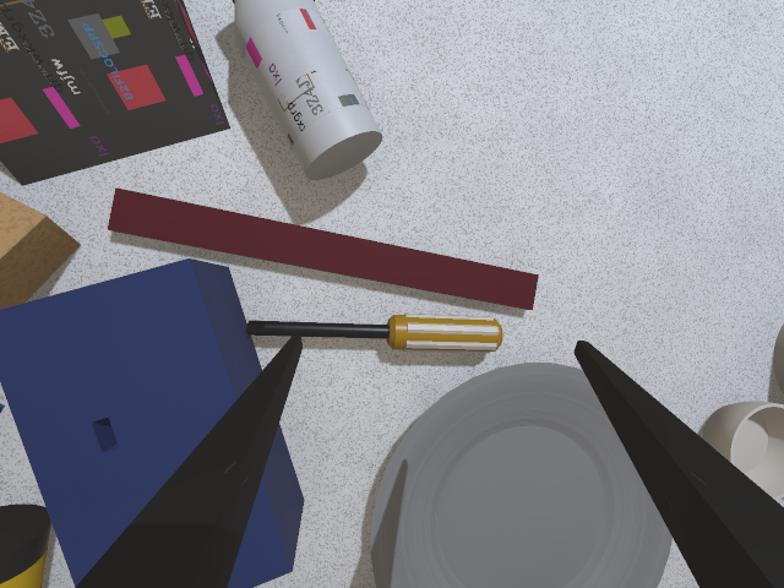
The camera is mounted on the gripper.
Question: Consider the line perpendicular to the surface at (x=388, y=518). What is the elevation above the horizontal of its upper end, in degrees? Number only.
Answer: 79

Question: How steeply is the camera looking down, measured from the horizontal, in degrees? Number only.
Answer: 81

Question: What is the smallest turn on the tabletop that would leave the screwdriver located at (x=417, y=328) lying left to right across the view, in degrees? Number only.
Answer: 3

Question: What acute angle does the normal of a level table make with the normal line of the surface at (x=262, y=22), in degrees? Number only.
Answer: 23

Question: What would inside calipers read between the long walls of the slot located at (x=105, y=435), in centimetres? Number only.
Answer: 0.7

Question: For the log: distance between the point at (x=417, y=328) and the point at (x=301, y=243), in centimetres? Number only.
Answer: 8.6

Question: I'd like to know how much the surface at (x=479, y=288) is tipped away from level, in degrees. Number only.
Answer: 0

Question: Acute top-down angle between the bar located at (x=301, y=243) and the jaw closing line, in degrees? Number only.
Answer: 10

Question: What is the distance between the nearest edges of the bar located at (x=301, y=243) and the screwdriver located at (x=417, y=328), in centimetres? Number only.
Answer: 0.9

